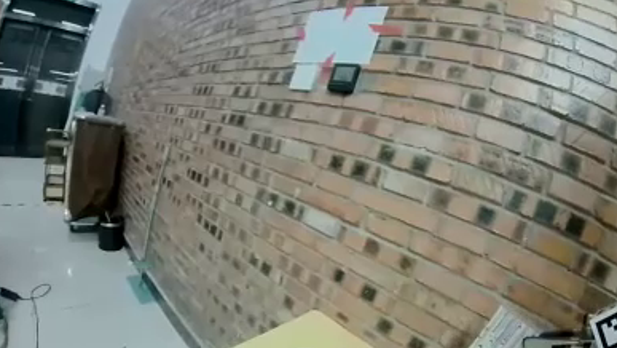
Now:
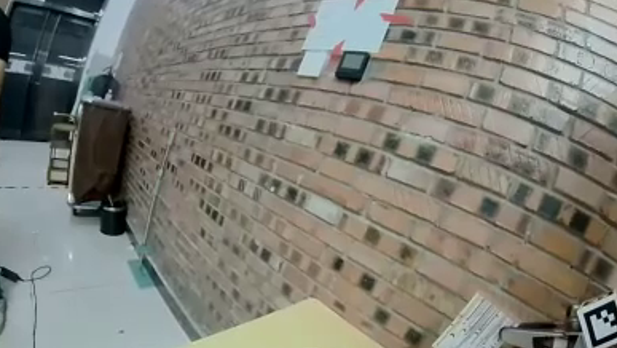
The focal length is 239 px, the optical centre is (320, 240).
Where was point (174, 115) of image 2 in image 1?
[168, 130]
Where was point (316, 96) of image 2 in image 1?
[309, 109]
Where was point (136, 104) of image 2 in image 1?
[129, 119]
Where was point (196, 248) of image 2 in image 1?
[196, 262]
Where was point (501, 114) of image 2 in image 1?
[493, 122]
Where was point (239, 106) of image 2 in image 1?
[233, 120]
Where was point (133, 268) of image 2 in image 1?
[132, 284]
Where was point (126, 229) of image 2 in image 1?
[124, 244]
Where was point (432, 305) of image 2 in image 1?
[434, 314]
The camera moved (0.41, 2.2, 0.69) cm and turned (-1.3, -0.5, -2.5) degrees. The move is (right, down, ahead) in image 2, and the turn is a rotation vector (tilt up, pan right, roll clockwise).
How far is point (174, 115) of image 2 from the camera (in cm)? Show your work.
In image 1: (168, 130)
Lens distortion: too large to triangulate
Estimated depth ~ 123.1 cm
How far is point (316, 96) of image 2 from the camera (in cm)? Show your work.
In image 1: (309, 109)
Lens distortion: too large to triangulate
Estimated depth ~ 68.5 cm
